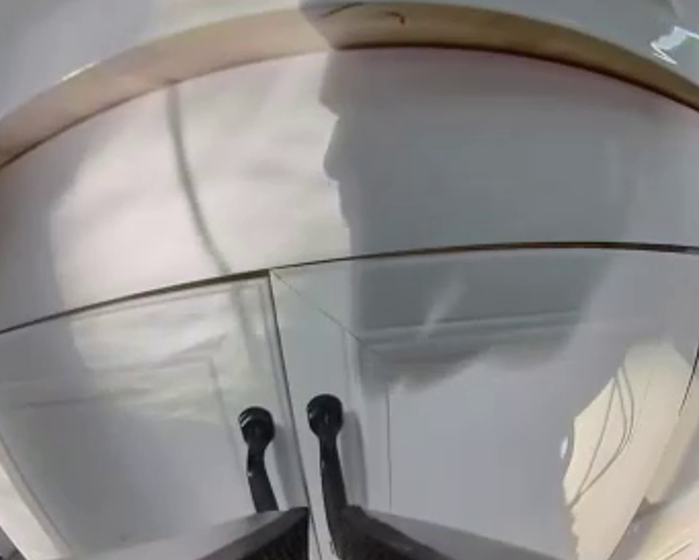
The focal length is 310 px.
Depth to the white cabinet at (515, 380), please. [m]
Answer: Somewhere near 0.14 metres.
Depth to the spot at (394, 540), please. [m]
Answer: Somewhere near 0.07 metres.
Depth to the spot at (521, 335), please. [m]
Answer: Somewhere near 0.14 metres.
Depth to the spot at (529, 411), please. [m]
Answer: Somewhere near 0.15 metres.
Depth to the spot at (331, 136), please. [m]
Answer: Somewhere near 0.12 metres.
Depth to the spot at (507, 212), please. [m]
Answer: Somewhere near 0.13 metres.
